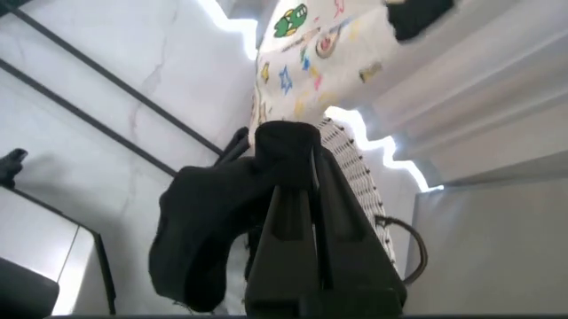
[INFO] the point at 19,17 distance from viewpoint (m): 0.782
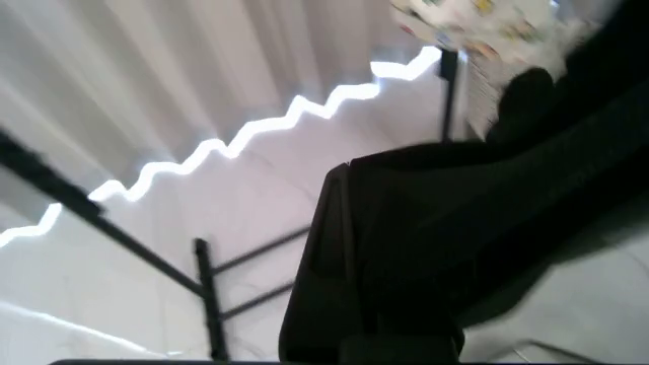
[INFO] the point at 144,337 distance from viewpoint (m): 0.885
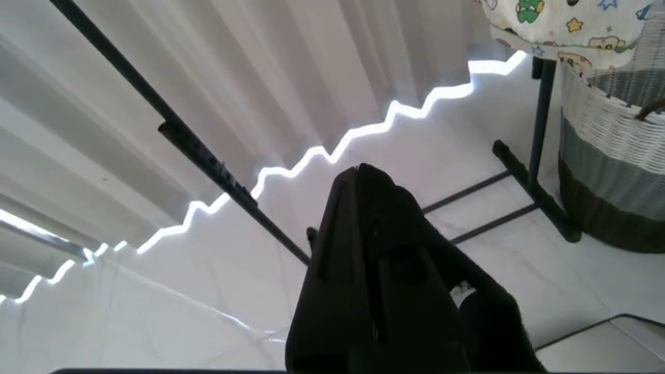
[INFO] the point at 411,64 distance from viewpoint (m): 1.244
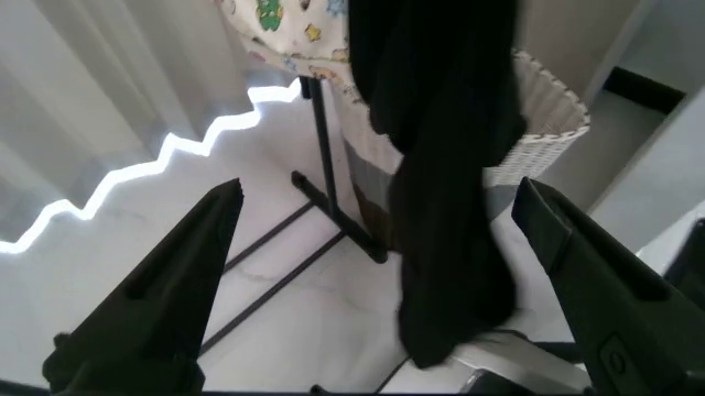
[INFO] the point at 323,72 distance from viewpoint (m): 0.529
